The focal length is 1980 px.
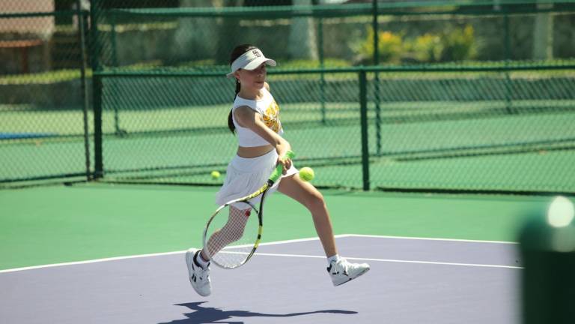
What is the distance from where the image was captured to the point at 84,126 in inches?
949

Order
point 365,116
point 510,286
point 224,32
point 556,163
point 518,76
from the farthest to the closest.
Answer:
point 224,32
point 518,76
point 556,163
point 365,116
point 510,286

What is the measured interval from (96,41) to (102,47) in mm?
3891

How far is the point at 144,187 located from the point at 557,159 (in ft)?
19.7

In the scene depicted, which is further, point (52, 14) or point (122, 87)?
point (122, 87)

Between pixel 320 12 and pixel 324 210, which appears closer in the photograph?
pixel 324 210

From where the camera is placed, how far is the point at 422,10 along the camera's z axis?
64142 millimetres

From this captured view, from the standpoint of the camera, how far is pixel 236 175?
12252mm

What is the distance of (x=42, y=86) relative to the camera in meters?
50.3

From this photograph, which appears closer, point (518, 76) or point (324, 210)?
point (324, 210)

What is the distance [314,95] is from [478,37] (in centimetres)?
1030

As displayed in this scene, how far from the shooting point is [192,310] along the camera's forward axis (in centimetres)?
1177

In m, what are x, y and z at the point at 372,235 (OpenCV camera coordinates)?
(0.72, 0.62, 16.72)

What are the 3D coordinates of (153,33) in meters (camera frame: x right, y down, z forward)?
(-4.01, -3.85, 59.36)

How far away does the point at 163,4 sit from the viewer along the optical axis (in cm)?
6519

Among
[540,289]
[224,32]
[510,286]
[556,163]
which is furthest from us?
[224,32]

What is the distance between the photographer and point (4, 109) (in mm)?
48398

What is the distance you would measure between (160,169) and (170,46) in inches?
1424

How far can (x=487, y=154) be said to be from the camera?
27.4 meters

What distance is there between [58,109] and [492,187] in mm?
27451

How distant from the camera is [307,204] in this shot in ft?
40.7

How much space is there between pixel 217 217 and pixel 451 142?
1927 centimetres

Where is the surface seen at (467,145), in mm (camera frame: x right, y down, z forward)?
(2720, -243, 29884)
